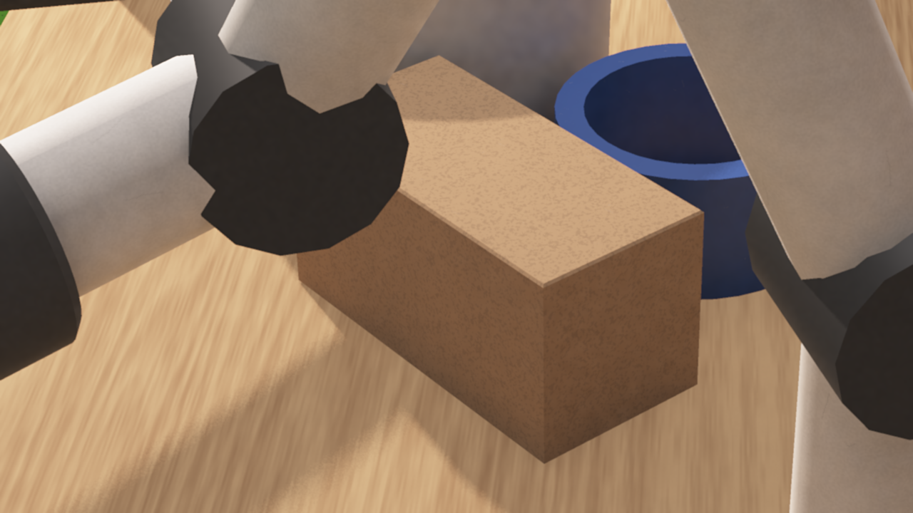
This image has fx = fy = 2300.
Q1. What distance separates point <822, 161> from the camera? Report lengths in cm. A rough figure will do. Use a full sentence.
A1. The distance from the camera to point <822, 161> is 50 cm.

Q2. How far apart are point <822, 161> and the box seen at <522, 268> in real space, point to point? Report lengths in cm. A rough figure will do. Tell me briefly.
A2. Straight-line distance, point <822, 161> to the box seen at <522, 268>: 19 cm.

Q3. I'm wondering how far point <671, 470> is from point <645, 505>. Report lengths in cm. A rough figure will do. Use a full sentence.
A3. Measured in 3D, the distance from point <645, 505> to point <671, 470> is 2 cm.

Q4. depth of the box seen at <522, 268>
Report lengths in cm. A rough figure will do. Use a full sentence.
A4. Along the camera's viewing axis, the box seen at <522, 268> is 68 cm out.

